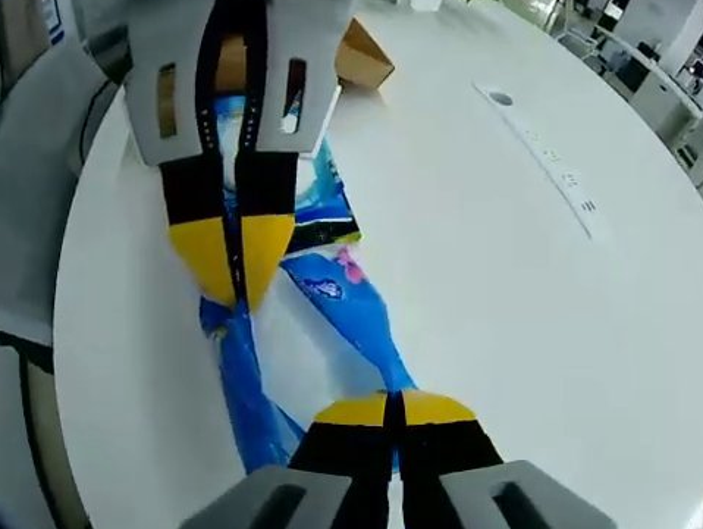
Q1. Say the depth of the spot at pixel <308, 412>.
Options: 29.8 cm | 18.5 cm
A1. 18.5 cm

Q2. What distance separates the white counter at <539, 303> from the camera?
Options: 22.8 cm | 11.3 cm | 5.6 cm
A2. 22.8 cm

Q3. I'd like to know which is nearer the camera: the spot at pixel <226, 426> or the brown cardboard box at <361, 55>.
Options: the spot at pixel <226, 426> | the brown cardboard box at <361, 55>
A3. the spot at pixel <226, 426>

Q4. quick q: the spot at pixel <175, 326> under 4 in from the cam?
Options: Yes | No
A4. No

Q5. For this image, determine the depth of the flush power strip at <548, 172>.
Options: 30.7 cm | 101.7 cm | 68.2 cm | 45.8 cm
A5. 30.7 cm

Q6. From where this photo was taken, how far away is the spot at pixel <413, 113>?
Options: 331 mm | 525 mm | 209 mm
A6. 331 mm

